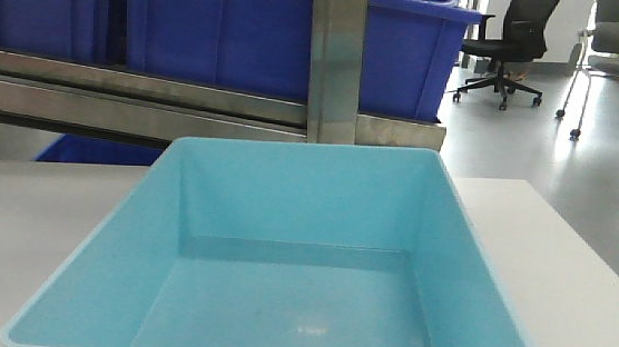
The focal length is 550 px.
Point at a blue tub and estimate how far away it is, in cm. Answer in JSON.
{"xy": [297, 301], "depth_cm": 45.6}
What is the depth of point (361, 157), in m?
0.503
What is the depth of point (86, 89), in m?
0.724
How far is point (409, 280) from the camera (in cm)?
48.8
